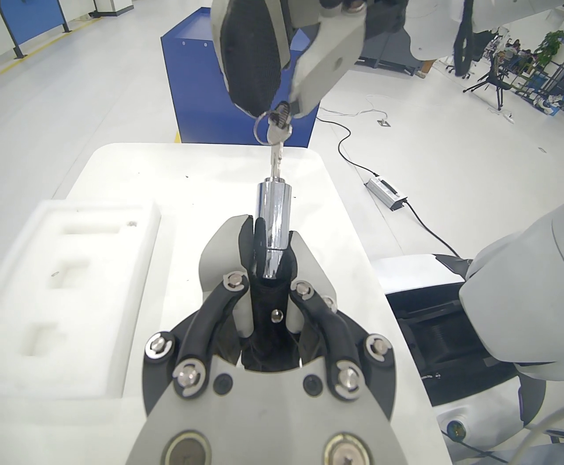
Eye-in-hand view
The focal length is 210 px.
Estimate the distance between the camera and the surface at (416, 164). about 6 feet
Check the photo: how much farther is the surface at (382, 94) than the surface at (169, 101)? about 3 feet
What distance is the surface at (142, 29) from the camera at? about 11 feet
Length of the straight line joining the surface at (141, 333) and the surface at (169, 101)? about 8 feet
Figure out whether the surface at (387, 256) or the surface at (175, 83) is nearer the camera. the surface at (175, 83)
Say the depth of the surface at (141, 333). about 1 foot
